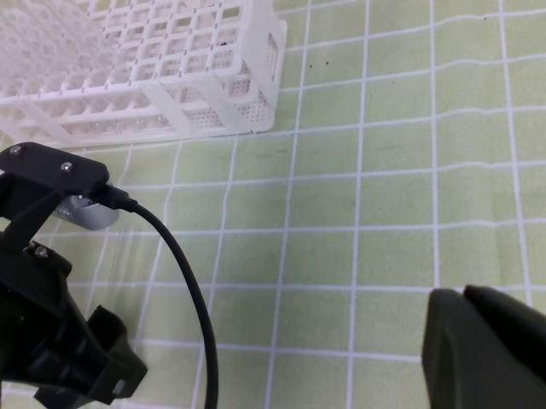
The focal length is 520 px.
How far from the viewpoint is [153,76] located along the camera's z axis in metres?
0.35

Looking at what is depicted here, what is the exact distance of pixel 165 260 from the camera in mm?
366

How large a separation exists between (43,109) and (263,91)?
0.17 meters

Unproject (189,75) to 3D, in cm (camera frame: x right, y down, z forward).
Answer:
(-4.8, -9.4, 34.0)

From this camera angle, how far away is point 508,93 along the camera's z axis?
1.089 feet

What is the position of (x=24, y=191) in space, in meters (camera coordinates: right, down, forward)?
(-0.124, -0.015, 0.271)

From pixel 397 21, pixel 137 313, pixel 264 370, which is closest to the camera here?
pixel 264 370

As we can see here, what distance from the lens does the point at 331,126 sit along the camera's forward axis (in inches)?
14.44

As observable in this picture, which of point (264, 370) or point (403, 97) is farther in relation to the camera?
point (403, 97)

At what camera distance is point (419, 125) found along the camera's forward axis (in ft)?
1.13

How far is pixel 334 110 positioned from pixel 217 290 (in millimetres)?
152

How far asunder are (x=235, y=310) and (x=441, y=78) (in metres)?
0.21

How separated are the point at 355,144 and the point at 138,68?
159 millimetres

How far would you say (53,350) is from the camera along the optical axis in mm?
256

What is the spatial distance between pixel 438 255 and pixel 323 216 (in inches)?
2.95

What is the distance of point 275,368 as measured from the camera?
1.012ft

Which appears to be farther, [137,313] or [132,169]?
[132,169]

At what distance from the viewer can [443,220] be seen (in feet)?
1.02

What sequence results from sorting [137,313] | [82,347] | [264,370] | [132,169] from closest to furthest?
[82,347], [264,370], [137,313], [132,169]

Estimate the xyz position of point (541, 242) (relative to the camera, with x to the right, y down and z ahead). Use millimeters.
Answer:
(153, 13, 288)

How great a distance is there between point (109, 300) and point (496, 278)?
0.25 meters

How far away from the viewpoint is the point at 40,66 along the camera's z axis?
39.6 cm

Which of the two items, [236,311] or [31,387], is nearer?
[236,311]
